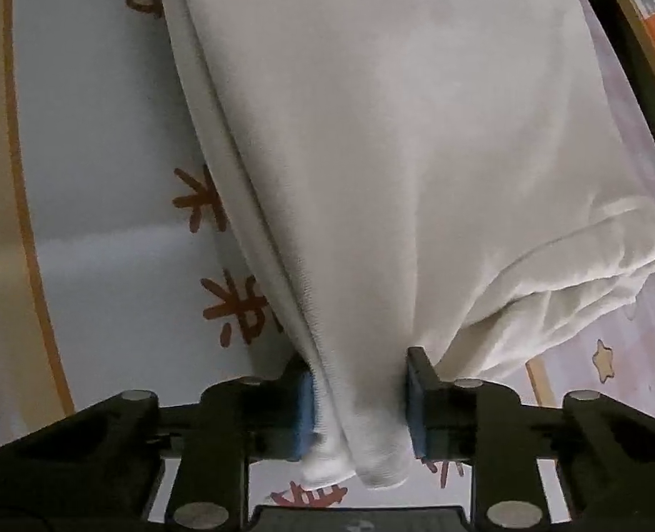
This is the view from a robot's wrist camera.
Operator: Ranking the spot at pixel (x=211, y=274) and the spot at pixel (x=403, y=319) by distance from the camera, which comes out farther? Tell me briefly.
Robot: Looks like the spot at pixel (x=211, y=274).
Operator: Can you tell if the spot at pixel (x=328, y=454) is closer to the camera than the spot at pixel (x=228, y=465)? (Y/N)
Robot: N
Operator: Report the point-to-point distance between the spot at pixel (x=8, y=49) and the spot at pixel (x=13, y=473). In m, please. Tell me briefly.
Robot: Estimated: 0.142m.
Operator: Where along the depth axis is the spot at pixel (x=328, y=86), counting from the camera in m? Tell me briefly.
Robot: 0.165m.
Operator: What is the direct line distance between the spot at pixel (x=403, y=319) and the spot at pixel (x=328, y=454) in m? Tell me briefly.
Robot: Straight line: 0.040m.
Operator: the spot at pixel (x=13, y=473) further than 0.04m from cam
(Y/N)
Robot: Y
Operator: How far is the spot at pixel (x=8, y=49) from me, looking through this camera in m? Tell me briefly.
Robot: I'd estimate 0.142m.
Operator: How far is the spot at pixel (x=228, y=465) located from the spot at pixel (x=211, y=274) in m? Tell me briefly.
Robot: Straight line: 0.100m.
